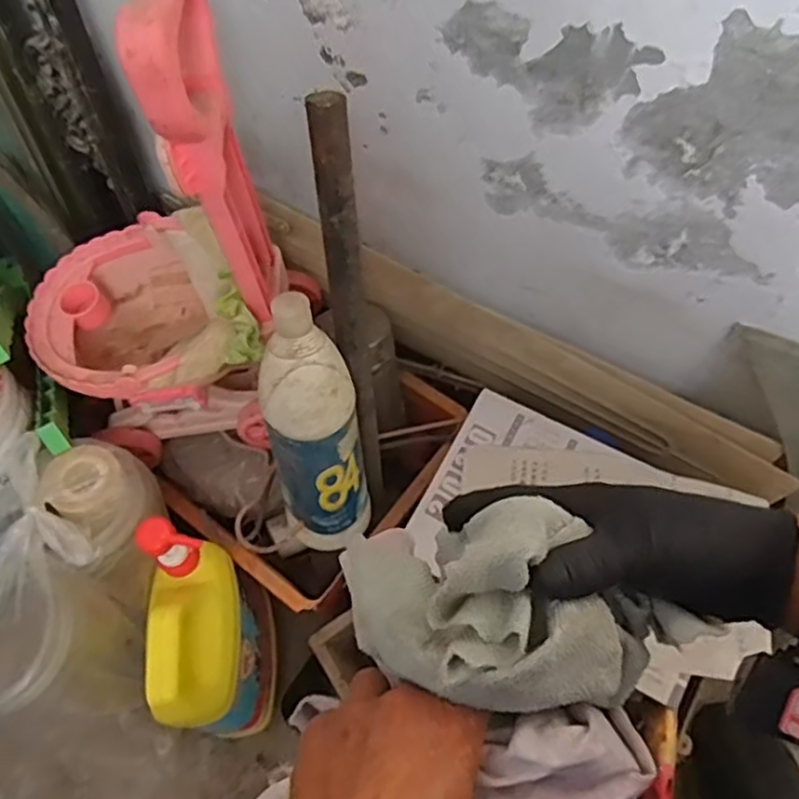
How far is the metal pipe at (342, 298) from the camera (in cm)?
54.4
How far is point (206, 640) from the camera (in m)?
0.576
